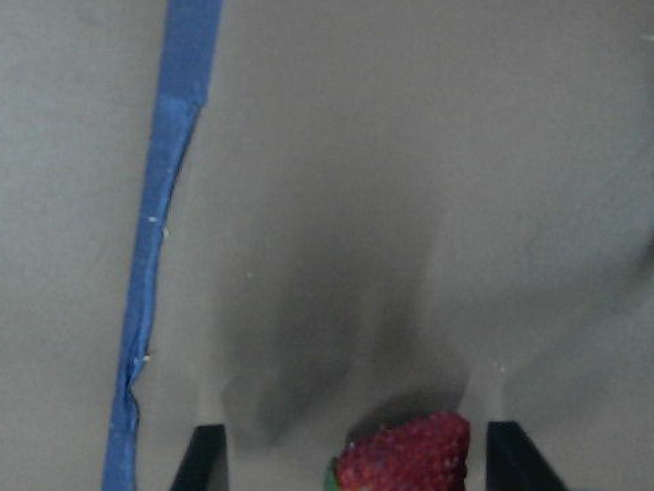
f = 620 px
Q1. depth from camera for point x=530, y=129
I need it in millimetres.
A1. I'd estimate 132 mm.

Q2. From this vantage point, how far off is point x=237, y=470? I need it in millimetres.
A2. 168 mm or so.

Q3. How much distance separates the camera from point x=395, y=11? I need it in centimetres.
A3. I'd say 12.0 cm.

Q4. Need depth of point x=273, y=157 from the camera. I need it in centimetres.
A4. It's about 13.2 cm away.

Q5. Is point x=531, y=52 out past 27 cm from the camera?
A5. No

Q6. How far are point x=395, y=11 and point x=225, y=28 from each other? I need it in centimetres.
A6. Best guess: 3.3 cm.

